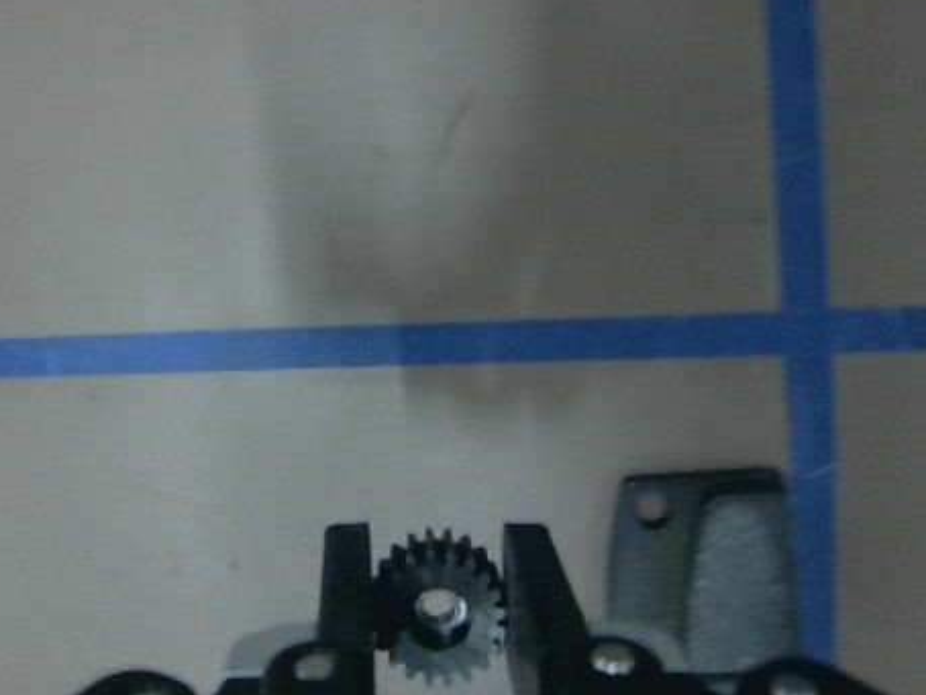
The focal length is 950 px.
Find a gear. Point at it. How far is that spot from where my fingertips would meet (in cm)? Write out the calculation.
Where the fingertips would meet: at (435, 583), depth ≈ 16.0 cm
Gear: at (441, 602), depth ≈ 14.5 cm
Forward = object depth − fingertip depth = 14.5 − 16.0 = -1.5 cm
Right of the fingertips ≈ 0.0 cm
Down from the fingertips ≈ -0.3 cm
Distance = √(forward² + right² + down²) = √((-1.5)² + 0.0² + (-0.3)²) = 1.5 cm
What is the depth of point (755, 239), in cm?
20.0
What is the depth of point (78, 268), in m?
0.220
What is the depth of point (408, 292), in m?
0.211
